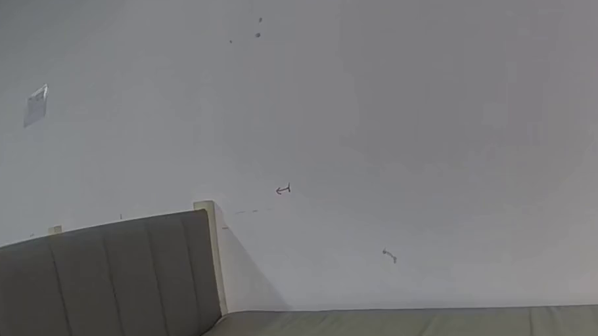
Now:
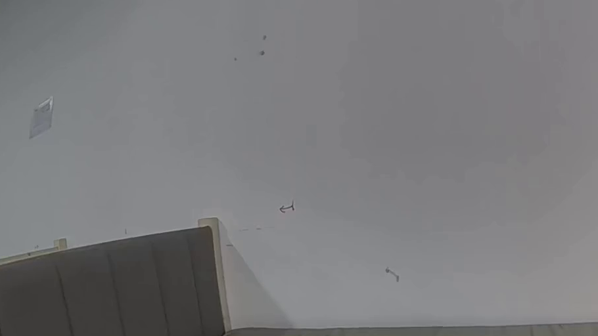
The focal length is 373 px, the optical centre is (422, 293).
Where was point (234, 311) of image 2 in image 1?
[230, 294]
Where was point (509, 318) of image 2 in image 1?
[507, 300]
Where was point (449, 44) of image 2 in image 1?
[447, 25]
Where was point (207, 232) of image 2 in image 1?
[203, 215]
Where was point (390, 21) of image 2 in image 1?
[388, 3]
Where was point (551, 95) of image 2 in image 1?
[550, 76]
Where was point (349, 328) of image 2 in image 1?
[346, 310]
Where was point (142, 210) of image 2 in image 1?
[138, 194]
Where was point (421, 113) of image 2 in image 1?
[419, 94]
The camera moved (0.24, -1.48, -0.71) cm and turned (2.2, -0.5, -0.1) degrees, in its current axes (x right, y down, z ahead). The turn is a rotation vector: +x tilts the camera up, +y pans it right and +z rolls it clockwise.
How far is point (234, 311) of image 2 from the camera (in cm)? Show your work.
Match in image 1: (230, 294)
Lens distortion: too large to triangulate
Depth by eye ≈ 121.1 cm
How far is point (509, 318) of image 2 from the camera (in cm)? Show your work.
Match in image 1: (507, 300)
Lens distortion: small
With the camera's turn undone = (507, 300) rotated by (-2.2, 0.5, 0.1) degrees = (511, 315)
Shift in y = 315 − 318 = -3 px, too small to triangulate
Depth by eye ≈ 119.8 cm
